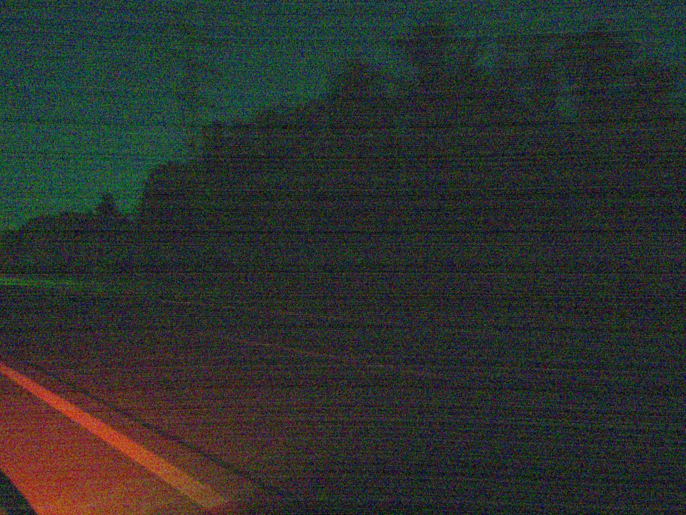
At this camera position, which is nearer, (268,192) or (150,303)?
(150,303)

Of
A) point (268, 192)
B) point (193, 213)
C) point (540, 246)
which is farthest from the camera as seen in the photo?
point (193, 213)

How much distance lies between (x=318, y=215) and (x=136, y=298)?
2395cm

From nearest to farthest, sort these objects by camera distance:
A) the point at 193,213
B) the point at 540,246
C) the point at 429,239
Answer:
1. the point at 540,246
2. the point at 429,239
3. the point at 193,213

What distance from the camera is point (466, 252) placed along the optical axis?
33.8 metres

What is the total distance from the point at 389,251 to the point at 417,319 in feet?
94.1

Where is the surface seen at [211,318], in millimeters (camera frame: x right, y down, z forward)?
(-3745, 1667, 11983)

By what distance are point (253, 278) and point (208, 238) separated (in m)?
41.2

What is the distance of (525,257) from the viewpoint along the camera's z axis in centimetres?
3119

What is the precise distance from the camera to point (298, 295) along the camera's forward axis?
13939mm

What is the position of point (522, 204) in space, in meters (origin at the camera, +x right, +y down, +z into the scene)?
(15.15, -4.38, 36.70)

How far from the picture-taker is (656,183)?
2912cm

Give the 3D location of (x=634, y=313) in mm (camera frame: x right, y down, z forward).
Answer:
(5457, 1023, 8237)

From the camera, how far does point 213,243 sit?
55827mm

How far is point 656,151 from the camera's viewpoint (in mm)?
25856

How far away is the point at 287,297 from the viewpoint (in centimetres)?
1428

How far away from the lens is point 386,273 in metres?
12.7

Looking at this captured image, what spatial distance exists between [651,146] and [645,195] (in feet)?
17.8

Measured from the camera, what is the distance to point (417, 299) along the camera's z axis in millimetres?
11141

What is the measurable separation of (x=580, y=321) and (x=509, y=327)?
1358 mm

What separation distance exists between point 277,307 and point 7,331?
728 cm

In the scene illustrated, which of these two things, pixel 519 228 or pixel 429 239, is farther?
pixel 429 239
